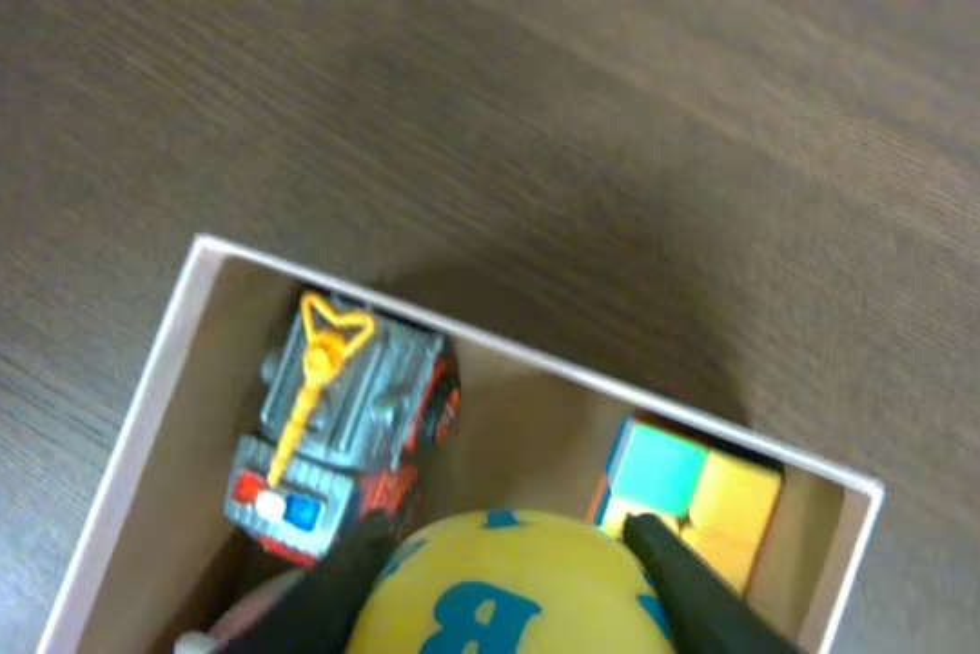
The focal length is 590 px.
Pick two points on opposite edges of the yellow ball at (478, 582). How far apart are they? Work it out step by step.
True size ~ 3.3 cm
Opposite edges: (376, 582), (646, 582)
Apparent size = 646 - 376 = 270 px
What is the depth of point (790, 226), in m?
0.246
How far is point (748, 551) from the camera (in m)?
0.183
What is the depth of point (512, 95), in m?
0.263
